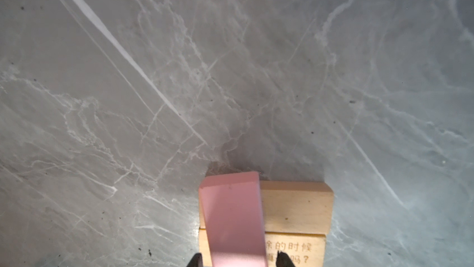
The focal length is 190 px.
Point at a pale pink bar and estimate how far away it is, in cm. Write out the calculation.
Location: (230, 196)
Edge pixels: (208, 237), (264, 232)
Size in pixels = √((264 − 208)² + (237 − 232)²) = 56 px
Physical size ≈ 2.8 cm
Depth = focal length × physical size / size in pixels = 190 × 2.8 / 56 = 9.5 cm
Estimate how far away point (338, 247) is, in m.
0.125
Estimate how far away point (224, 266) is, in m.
0.099
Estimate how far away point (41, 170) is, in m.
0.128
